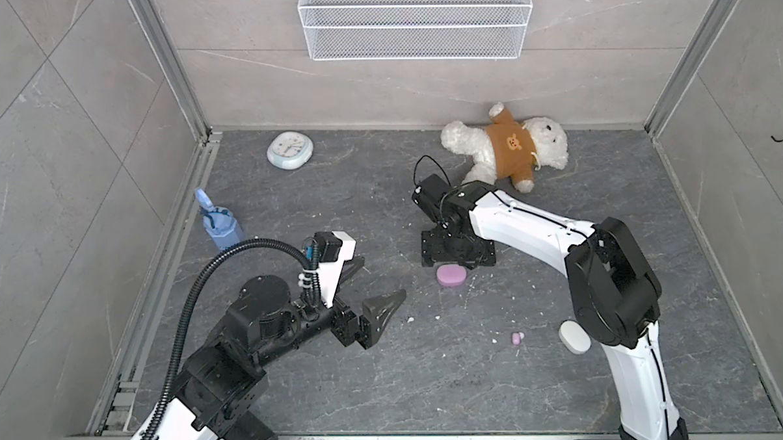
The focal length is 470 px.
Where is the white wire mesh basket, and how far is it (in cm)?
(337, 4), 93.9 cm
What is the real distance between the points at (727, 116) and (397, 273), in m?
0.780
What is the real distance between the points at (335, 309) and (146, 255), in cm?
65.2
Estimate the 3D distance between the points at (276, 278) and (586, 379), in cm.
60.5
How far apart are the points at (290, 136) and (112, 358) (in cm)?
58.6
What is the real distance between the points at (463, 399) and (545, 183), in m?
0.523
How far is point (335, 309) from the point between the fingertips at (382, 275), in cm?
10.9
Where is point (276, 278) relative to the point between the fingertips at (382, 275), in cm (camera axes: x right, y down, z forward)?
-11.6, -2.9, -14.2
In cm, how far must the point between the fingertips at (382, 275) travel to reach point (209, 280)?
26.5
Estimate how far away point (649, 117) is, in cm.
125.1
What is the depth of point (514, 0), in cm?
93.9
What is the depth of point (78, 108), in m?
0.814
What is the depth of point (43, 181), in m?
0.733
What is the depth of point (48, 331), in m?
0.748
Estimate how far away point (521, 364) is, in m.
0.857
